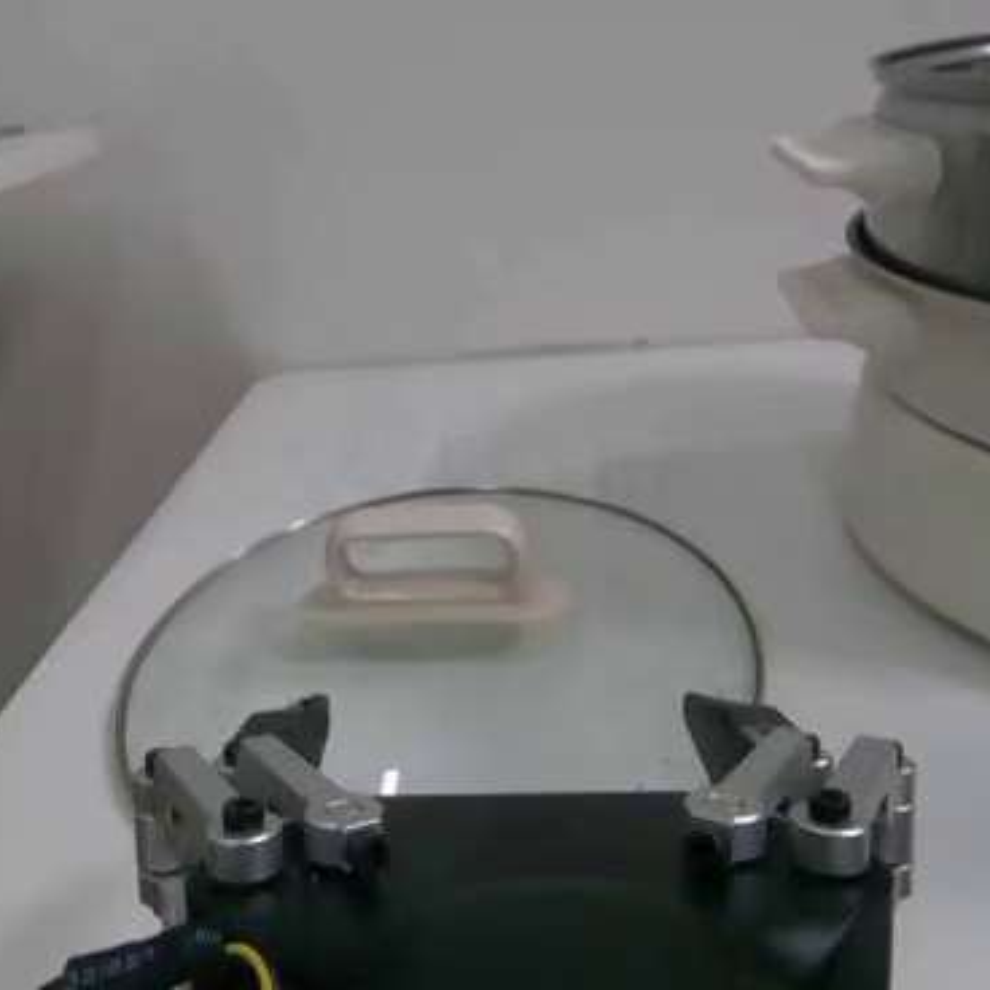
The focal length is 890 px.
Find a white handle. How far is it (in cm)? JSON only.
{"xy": [864, 157], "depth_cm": 33.0}
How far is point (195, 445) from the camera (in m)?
0.79
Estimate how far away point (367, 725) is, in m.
0.37
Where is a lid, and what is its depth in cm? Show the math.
Position in the image: (504, 622)
Edges: (146, 641), (757, 641)
Size in the image = 757 − 146 = 611 px
Real size ≈ 28.7 cm
Depth = focal length × real size ÷ size in the image = 890 × 28.7 ÷ 611 = 41.8 cm
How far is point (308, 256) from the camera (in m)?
0.71
